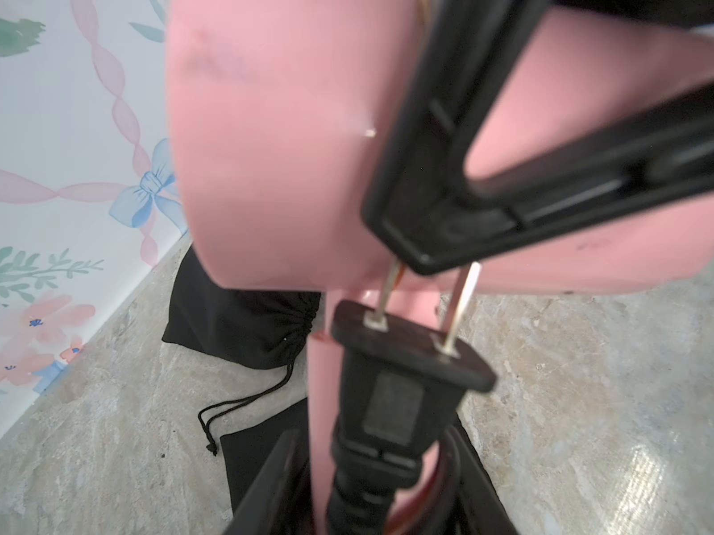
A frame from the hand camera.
the spot at pixel column 134, row 480 depth:
35.7cm
the spot at pixel column 600, row 421 depth:
25.9cm
the spot at pixel column 527, row 115 depth:
4.7cm
the spot at pixel column 101, row 272 depth:
47.2cm
the spot at pixel column 66, row 52 depth:
36.0cm
